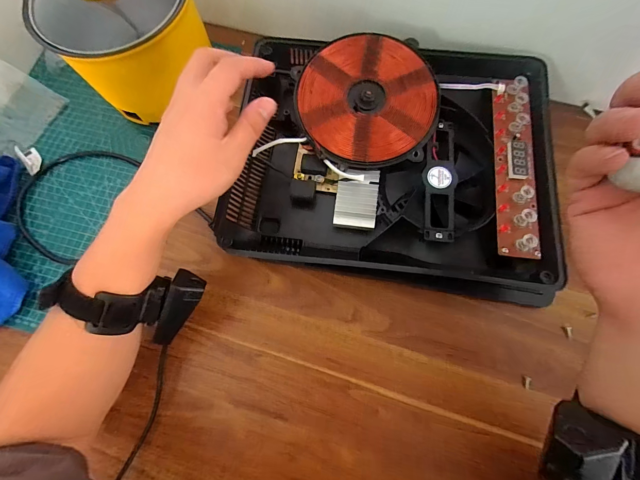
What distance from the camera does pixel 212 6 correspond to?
1.440 ft

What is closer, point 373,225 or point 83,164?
point 373,225

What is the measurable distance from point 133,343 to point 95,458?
0.139 m

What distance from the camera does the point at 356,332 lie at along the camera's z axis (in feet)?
1.131

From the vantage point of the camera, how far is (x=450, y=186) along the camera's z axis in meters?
0.326

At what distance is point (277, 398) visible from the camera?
32.9 cm

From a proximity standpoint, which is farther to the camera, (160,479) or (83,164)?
(83,164)

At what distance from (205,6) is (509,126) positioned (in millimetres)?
436

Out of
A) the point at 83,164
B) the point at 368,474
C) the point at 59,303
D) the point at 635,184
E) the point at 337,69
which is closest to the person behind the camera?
the point at 635,184

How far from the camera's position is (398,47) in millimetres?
354

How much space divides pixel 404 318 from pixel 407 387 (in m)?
0.071

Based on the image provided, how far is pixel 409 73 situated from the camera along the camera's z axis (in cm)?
34.7

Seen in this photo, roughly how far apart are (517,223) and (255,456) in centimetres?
35.5

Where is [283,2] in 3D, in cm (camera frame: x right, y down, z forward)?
(-5.1, -33.1, 43.1)

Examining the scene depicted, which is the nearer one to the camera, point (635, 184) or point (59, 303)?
point (635, 184)

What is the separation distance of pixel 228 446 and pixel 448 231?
314 millimetres

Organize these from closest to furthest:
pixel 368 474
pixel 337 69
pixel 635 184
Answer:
pixel 635 184, pixel 368 474, pixel 337 69

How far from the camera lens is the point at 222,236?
12.40 inches

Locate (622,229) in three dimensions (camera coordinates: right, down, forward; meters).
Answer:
(0.173, -0.006, 0.176)

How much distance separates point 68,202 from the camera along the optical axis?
0.404 m

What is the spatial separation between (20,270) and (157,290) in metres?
0.230

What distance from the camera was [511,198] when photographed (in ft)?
1.052

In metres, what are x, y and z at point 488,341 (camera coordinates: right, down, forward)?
(0.182, 0.109, 0.334)
